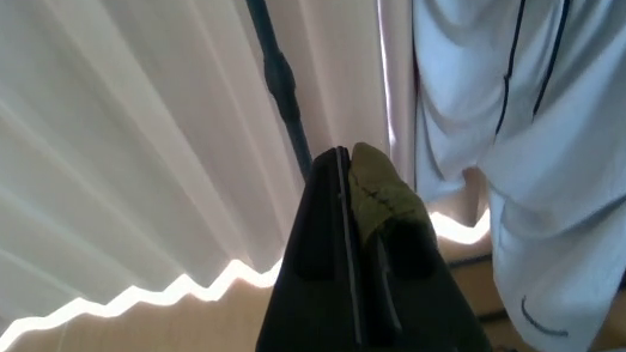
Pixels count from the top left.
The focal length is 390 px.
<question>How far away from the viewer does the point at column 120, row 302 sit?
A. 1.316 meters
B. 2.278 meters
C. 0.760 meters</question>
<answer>A</answer>
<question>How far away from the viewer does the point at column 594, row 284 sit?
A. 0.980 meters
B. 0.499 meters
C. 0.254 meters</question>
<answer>B</answer>
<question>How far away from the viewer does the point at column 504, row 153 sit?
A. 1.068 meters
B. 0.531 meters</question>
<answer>B</answer>
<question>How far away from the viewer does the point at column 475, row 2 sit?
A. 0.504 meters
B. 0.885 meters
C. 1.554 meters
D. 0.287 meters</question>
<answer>A</answer>
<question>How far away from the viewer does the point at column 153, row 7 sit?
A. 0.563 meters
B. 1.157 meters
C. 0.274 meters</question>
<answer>A</answer>
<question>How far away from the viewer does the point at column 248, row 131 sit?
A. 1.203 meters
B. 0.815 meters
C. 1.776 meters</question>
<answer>B</answer>
